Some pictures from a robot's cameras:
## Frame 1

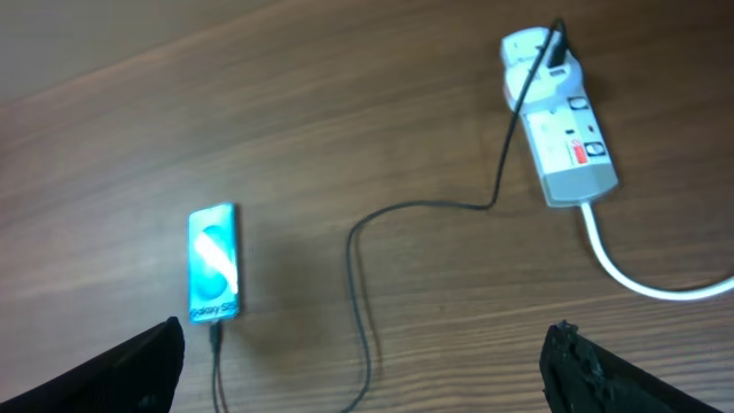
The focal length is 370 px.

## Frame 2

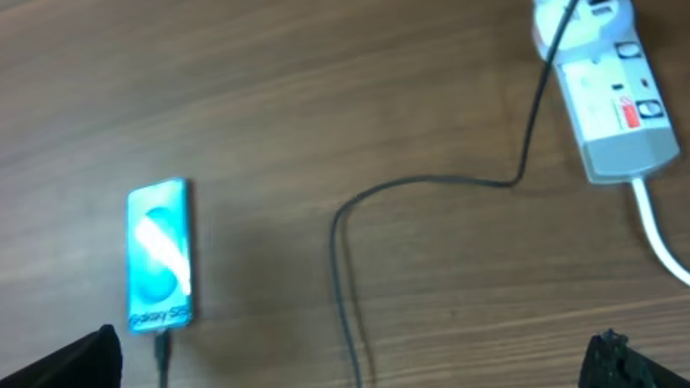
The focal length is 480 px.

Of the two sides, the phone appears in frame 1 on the left.
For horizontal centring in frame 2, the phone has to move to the right.
